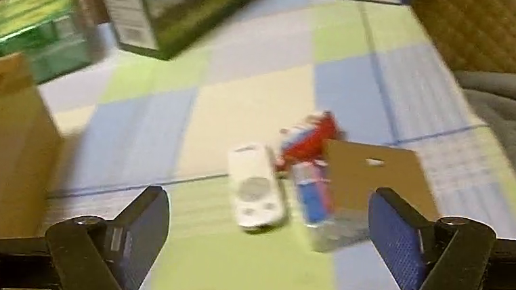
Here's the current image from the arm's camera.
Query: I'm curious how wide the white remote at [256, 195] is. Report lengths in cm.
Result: 4.3 centimetres
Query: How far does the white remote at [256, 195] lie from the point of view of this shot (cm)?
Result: 43.0 centimetres
